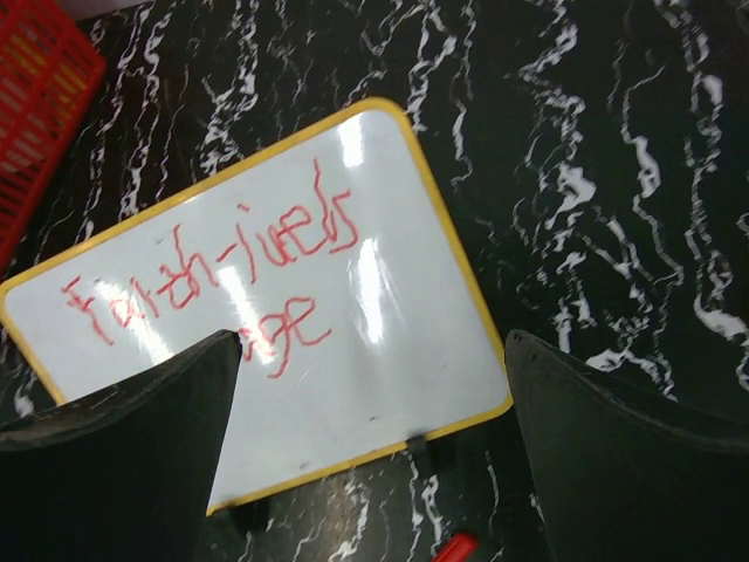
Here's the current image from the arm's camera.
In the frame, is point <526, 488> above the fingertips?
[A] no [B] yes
[A] no
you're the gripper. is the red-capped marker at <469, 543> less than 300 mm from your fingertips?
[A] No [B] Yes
[B] Yes
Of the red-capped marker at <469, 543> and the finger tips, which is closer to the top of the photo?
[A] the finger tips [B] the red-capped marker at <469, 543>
[A] the finger tips
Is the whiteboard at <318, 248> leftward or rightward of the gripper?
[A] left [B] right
[A] left
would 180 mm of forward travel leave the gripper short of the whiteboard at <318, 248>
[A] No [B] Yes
[A] No
